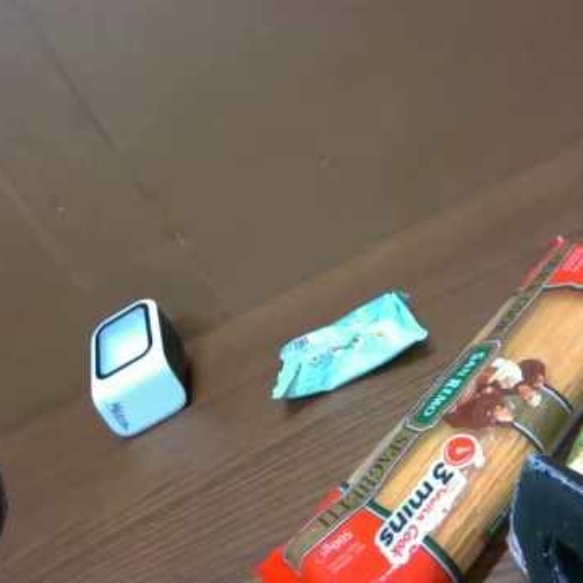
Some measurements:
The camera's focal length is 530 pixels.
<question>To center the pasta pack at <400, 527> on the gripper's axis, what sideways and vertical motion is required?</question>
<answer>2.7 inches right and 5.5 inches down.</answer>
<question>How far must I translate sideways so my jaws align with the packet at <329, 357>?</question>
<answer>2.3 inches right.</answer>
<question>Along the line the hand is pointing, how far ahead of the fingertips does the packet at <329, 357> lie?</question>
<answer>Roughly 11.9 inches.</answer>
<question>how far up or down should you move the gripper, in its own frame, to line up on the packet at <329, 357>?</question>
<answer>6.3 inches down.</answer>
